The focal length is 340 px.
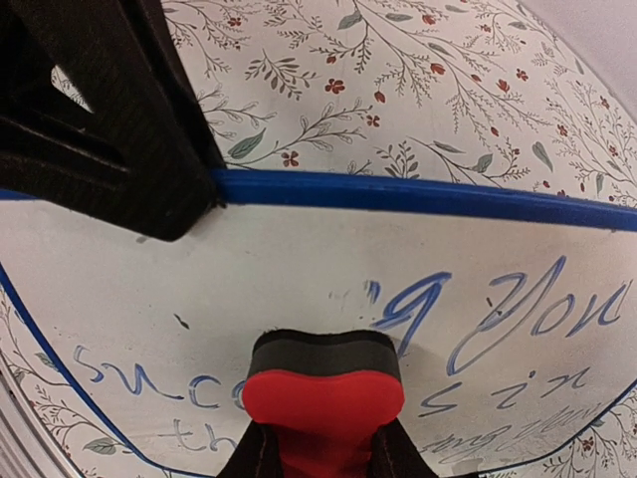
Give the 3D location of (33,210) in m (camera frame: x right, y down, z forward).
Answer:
(-0.072, -0.007, 0.064)

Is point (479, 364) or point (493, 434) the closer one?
point (479, 364)

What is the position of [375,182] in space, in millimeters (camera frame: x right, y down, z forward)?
(10, -10, 63)

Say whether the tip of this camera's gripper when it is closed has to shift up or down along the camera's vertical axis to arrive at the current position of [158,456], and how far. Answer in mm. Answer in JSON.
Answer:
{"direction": "down", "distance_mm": 75}

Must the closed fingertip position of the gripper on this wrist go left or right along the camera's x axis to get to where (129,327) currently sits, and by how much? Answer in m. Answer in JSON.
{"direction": "left", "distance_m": 0.056}

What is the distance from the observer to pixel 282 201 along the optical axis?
0.209ft

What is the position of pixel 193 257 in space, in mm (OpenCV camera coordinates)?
(-28, 4, 71)

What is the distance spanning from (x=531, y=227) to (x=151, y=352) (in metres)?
0.109

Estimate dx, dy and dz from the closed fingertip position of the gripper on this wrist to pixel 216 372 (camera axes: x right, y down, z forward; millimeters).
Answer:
(-33, -10, 2)

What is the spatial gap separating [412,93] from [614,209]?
0.790 feet

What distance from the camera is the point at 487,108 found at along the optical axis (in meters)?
0.277

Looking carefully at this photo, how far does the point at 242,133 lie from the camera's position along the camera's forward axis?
25.2cm

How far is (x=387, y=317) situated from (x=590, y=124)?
15.38 inches

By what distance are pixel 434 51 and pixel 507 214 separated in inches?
11.61

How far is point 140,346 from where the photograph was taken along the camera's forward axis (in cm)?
9.0

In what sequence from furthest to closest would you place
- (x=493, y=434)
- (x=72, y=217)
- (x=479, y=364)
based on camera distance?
1. (x=493, y=434)
2. (x=479, y=364)
3. (x=72, y=217)

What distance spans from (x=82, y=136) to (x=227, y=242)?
4.0 cm

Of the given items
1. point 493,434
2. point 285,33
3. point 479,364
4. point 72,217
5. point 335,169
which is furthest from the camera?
point 285,33

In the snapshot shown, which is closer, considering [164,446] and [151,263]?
[151,263]

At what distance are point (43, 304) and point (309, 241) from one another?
9.0 cm

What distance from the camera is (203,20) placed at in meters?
0.279

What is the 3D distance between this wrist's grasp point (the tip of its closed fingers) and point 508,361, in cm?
6.1

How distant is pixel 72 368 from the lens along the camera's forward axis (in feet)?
0.338

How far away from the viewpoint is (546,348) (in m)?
0.092

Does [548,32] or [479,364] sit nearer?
[479,364]

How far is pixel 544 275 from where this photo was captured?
0.074 metres

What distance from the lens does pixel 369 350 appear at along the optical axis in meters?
0.077
